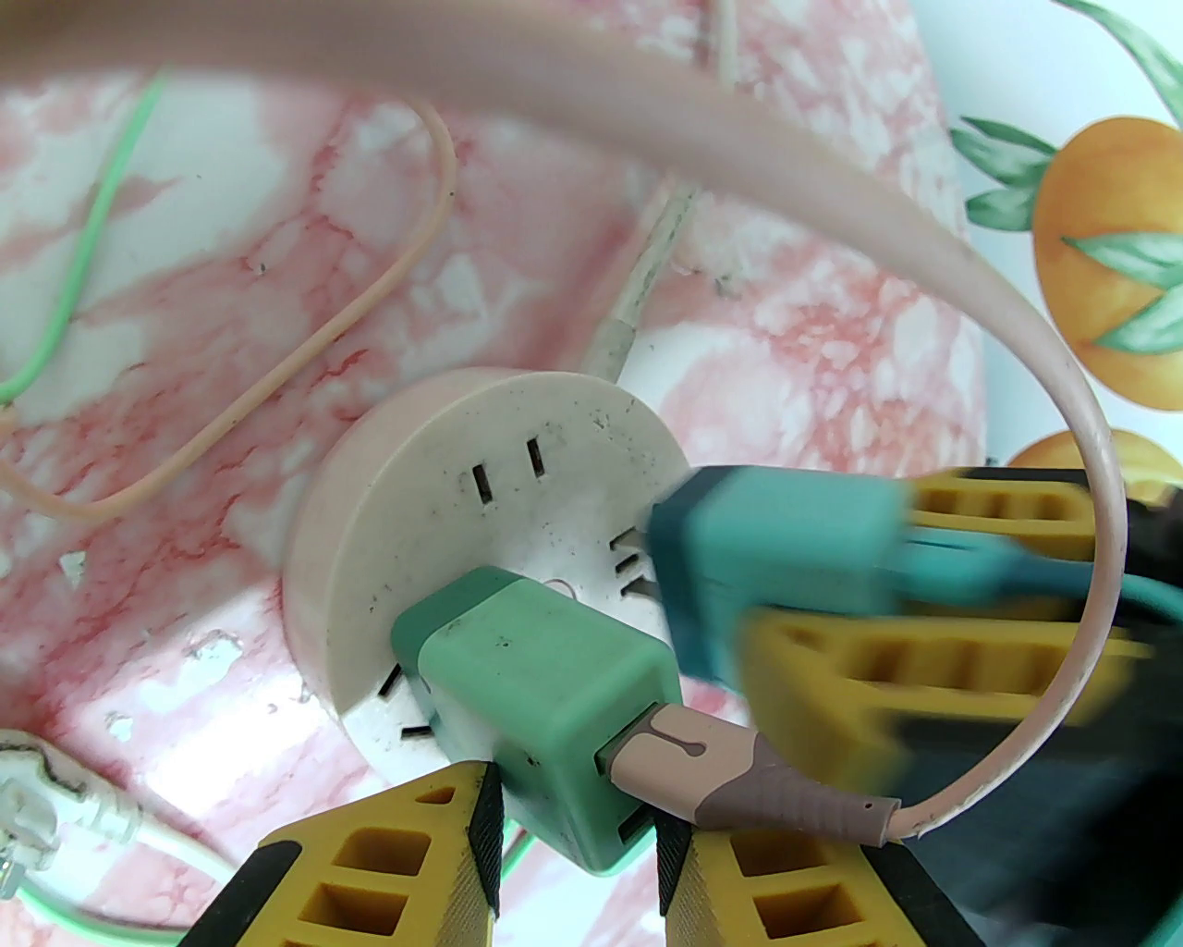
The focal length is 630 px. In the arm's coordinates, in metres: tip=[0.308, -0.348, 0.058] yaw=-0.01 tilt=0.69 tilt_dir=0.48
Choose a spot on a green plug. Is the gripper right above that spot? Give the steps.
Green plug: at (546, 675)
Spot straight below the gripper: (540, 764)
Offset right in the image ~ -0.003 m
Offset up in the image ~ 0.020 m
Image right, in the arm's axes = (cos(yaw), sin(yaw)) = (cos(-0.01), sin(-0.01)) = (1.000, -0.010)
Image up, in the arm's axes = (-sin(yaw), cos(yaw)) = (0.010, 1.000)
Move = offset right * image right + offset up * image up = -0.003 * (1.000, -0.010) + 0.020 * (0.010, 1.000) = (-0.003, 0.020) m
Goal = tip + move = (0.308, -0.348) + (-0.003, 0.020) = (0.305, -0.328) m
Distance to move = sqrt((-0.003)**2 + 0.020**2) = 0.02022 m
Lined up (within 0.02 m)? 0.02022 >= 0.02, so no
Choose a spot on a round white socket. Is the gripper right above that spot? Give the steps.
Round white socket: at (546, 417)
Spot straight below the gripper: (540, 764)
Offset right in the image ~ 0.022 m
Offset up in the image ~ 0.051 m
Image right, in the arm's axes = (cos(yaw), sin(yaw)) = (cos(-0.01), sin(-0.01)) = (1.000, -0.010)
Image up, in the arm's axes = (-sin(yaw), cos(yaw)) = (0.010, 1.000)
Move = offset right * image right + offset up * image up = 0.022 * (1.000, -0.010) + 0.051 * (0.010, 1.000) = (0.023, 0.051) m
Goal = tip + move = (0.308, -0.348) + (0.023, 0.051) = (0.331, -0.297) m
Distance to move = sqrt(0.023**2 + 0.051**2) = 0.056 m
Lined up (within 0.02 m)? 0.056 >= 0.02, so no
